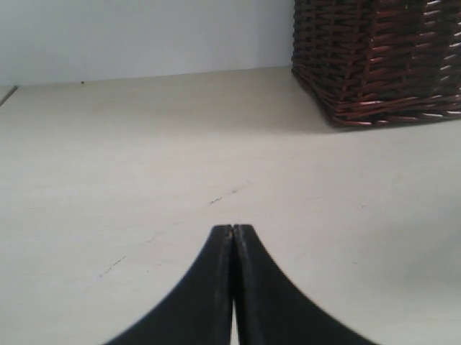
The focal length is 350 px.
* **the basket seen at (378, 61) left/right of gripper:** Right
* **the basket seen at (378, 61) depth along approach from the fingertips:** 32.9 centimetres
